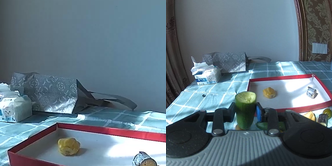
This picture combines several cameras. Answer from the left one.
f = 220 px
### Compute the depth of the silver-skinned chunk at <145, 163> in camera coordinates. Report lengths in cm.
Around 32 cm.

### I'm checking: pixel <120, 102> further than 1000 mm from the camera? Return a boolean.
False

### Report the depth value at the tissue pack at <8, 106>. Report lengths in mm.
Its depth is about 653 mm.

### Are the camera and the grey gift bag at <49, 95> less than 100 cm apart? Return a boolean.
True

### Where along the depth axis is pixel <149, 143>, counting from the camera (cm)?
About 43 cm from the camera.

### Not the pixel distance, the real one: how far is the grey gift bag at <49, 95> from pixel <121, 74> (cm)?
It comes to 34 cm.

